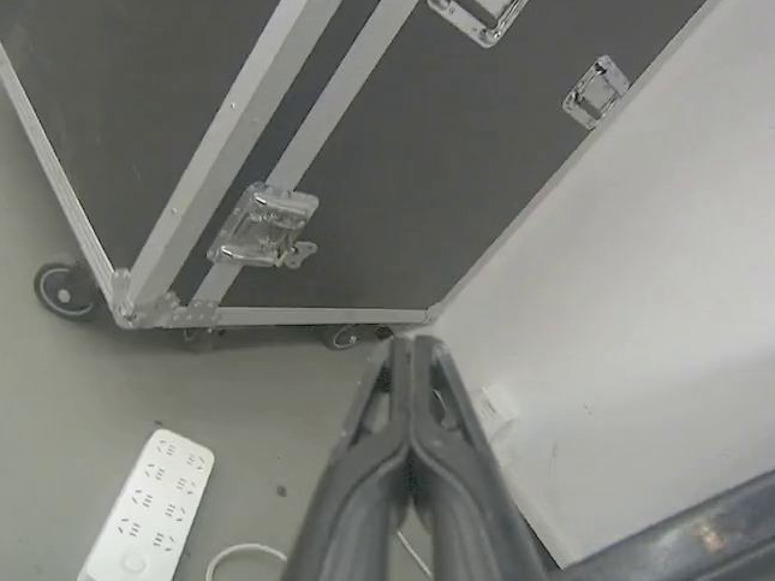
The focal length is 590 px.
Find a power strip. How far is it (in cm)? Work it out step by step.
Position in the image: (141, 541)
Opposite edges: (110, 510), (184, 547)
Apparent size = √((184 − 110)² + (547 − 510)²) = 83 px
Actual size ≈ 10.0 cm
Depth = focal length × actual size / apparent size = 590 × 10.0 / 83 = 71.1 cm
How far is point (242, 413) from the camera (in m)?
1.004
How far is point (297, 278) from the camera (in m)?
0.977
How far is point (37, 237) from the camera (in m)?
1.041
